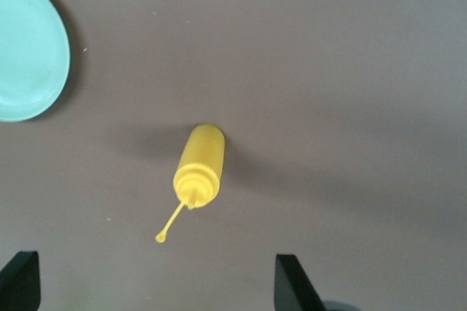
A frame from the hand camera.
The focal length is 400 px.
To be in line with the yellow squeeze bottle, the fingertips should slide 0.023 meters right.
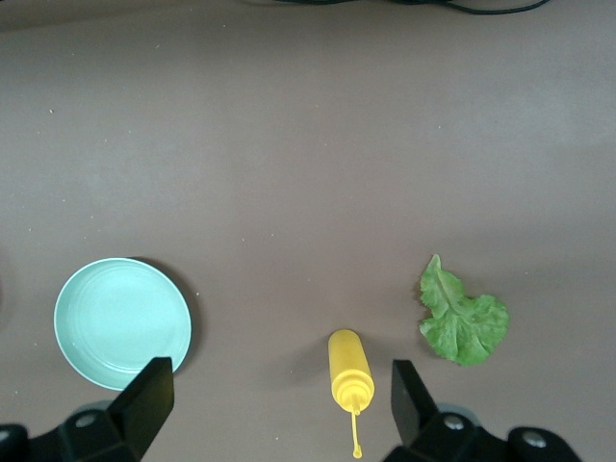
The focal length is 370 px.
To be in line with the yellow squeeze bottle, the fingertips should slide 0.057 meters right.
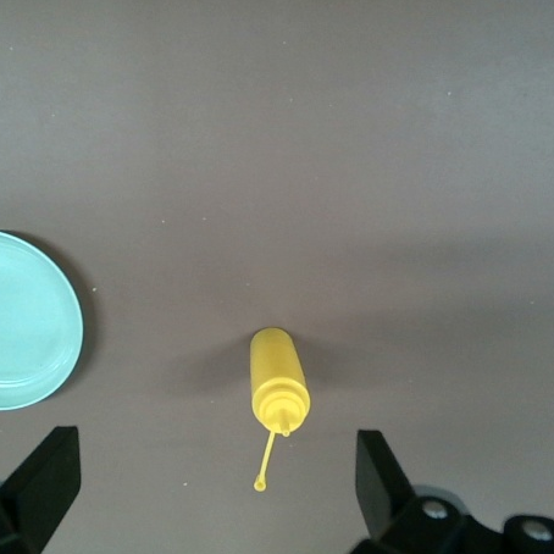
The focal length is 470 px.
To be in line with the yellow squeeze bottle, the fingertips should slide 0.035 meters right.
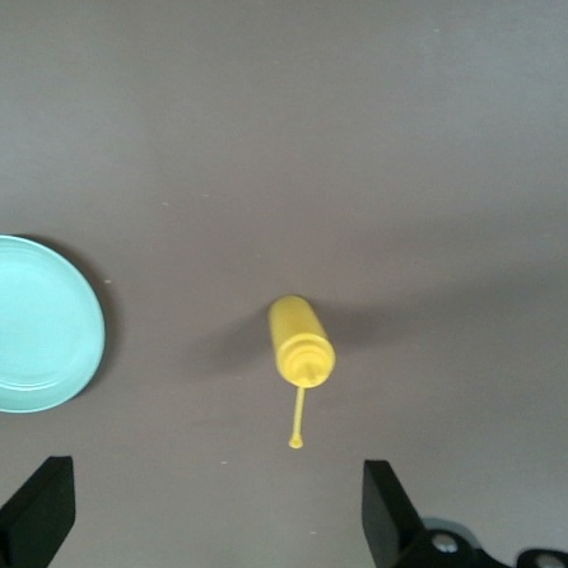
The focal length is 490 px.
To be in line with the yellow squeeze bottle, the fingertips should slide 0.054 meters right.
